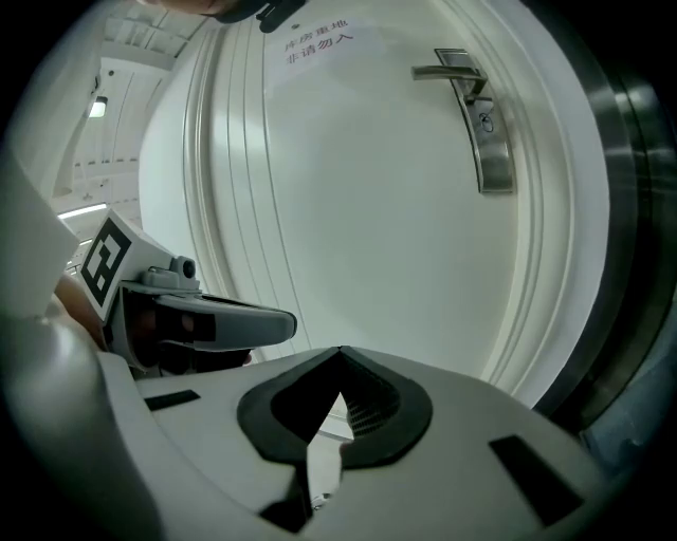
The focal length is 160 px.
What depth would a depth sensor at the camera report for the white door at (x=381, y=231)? Around 304 mm.
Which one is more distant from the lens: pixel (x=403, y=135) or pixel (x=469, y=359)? Pixel (x=469, y=359).
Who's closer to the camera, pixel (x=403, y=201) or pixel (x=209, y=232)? Pixel (x=403, y=201).
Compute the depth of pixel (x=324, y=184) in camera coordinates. Around 315 mm.
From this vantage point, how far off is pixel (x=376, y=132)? Around 248 mm.
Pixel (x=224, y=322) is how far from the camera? Around 91 mm.
